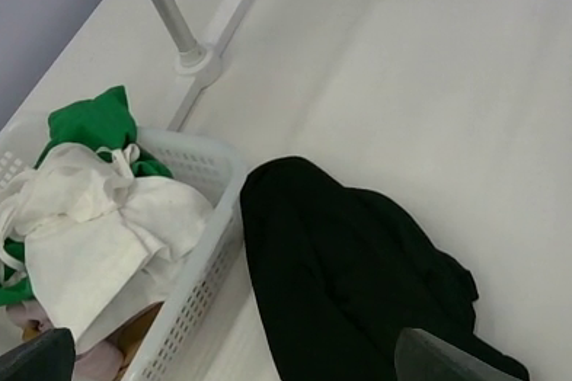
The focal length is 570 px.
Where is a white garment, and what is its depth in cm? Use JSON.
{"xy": [109, 236], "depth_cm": 48.4}
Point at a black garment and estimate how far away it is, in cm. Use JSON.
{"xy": [348, 272], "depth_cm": 48.7}
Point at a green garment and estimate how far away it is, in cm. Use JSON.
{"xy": [99, 122], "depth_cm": 55.9}
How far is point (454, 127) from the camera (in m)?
0.551
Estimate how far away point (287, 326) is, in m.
0.504
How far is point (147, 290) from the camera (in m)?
0.497
